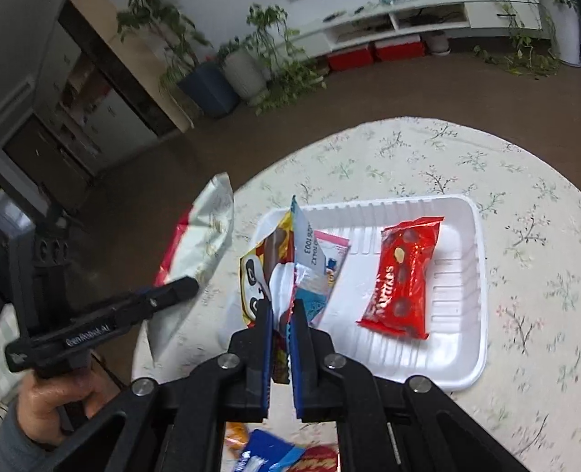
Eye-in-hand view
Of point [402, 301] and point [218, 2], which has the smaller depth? Point [402, 301].
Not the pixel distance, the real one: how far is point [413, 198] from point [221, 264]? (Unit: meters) That's roughly 0.28 metres.
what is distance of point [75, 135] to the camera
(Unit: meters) Maybe 3.39 metres.
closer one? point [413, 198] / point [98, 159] The closer one is point [413, 198].
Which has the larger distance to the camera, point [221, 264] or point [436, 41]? I'd go with point [436, 41].
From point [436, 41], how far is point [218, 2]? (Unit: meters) Roughly 1.66 metres.
